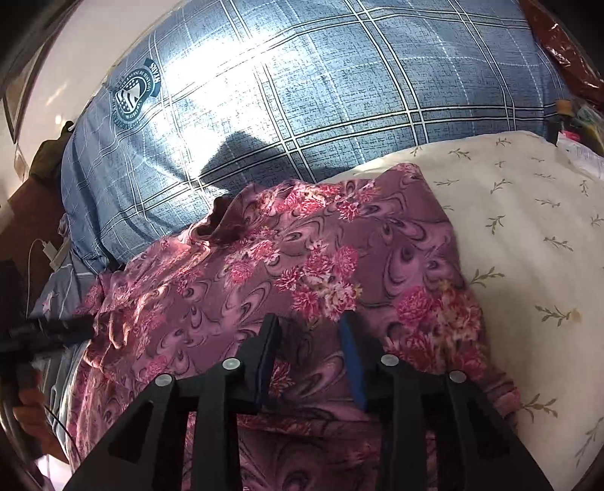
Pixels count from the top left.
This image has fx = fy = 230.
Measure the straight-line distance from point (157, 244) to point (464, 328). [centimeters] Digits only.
41.6
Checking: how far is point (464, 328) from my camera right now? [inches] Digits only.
3.1
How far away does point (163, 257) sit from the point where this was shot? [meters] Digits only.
0.286
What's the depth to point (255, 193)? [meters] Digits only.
0.240
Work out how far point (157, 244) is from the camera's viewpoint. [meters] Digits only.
0.339
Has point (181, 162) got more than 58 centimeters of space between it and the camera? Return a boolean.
false
